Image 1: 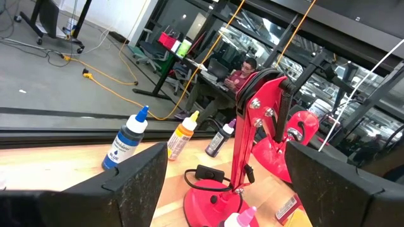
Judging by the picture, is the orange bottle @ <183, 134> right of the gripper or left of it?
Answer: left
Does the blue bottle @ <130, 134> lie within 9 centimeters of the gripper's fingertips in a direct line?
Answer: no
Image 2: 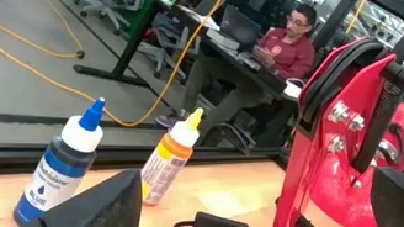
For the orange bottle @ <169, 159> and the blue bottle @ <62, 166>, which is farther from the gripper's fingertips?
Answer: the orange bottle
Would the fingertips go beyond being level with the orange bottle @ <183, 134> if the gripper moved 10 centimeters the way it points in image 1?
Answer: no
